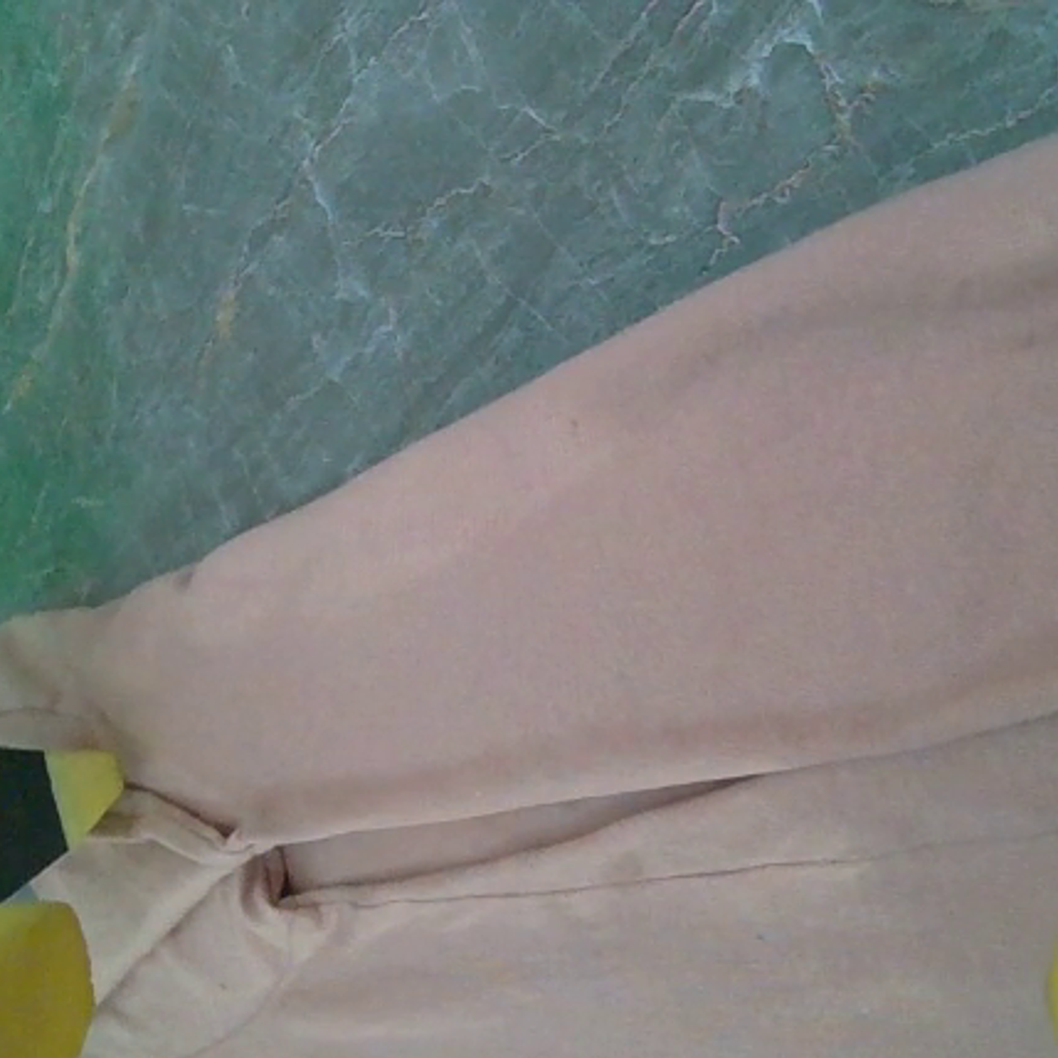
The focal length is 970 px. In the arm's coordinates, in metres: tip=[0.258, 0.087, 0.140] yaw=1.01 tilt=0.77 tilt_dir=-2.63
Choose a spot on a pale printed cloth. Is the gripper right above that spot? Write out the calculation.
Pale printed cloth: pixel (639, 778)
Where the gripper would land: (978, 706)
Offset right in the image ≈ -0.080 m
Offset up in the image ≈ -0.030 m
Image right, in the arm's axes = (cos(yaw), sin(yaw)) = (cos(1.01), sin(1.01)) = (0.532, 0.847)
Image up, in the arm's axes = (-sin(yaw), cos(yaw)) = (-0.847, 0.532)
Move = offset right * image right + offset up * image up = -0.080 * (0.532, 0.847) + (-0.030) * (-0.847, 0.532) = (-0.017, -0.084) m
Target = tip + move = (0.258, 0.087) + (-0.017, -0.084) = (0.241, 0.003) m
Length of the move = sqrt((-0.017)^2 + (-0.084)^2) = 0.086 m
Lined up (within 0.02 m)? 0.086 >= 0.02, so no
